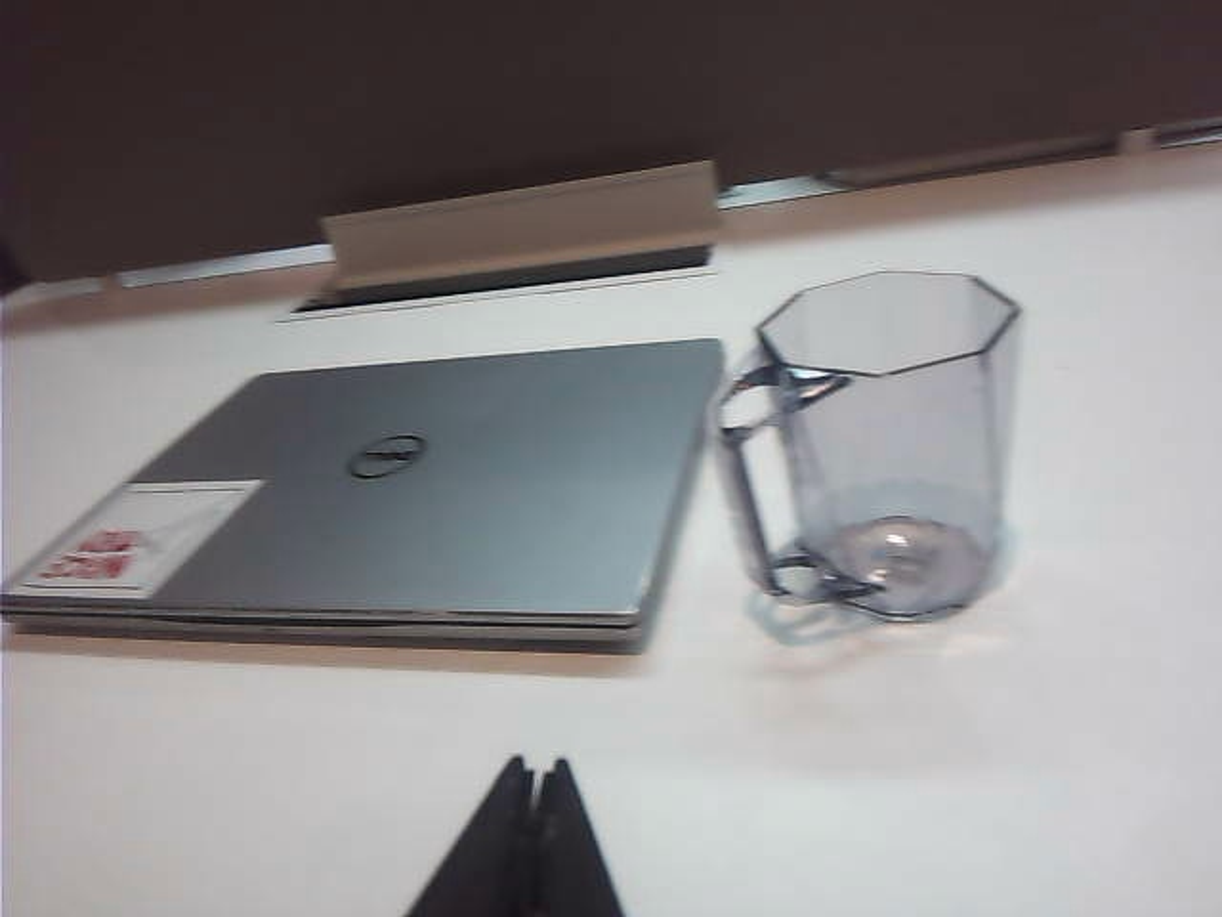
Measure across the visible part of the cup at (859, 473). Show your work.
Physical size ≈ 12.0 cm
Opposite edges: (848, 609), (876, 274)
Size in pixels = √((876 - 848)² + (609 - 274)²) = 336 px
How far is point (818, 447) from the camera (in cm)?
27.7
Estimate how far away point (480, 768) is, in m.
0.291
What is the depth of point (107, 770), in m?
0.327
